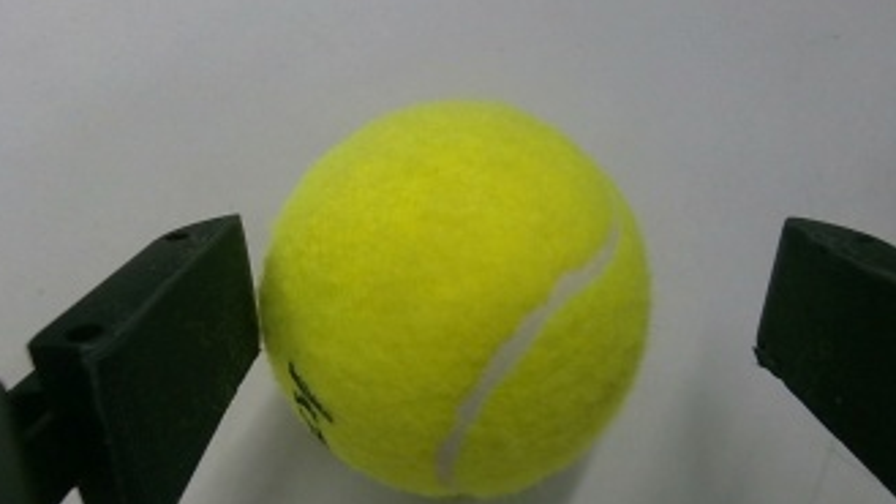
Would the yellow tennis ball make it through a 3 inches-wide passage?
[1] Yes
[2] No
1
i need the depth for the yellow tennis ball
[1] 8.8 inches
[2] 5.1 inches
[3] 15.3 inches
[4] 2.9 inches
4
